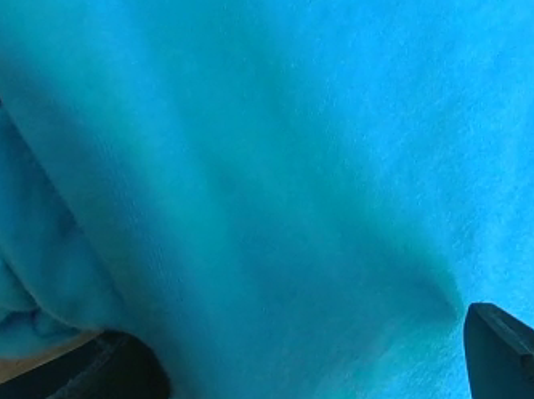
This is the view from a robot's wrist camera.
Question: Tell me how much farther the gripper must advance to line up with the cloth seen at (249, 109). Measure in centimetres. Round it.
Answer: Roughly 2 cm ahead of the tips.

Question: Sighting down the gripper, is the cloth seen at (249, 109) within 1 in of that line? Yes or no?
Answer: No

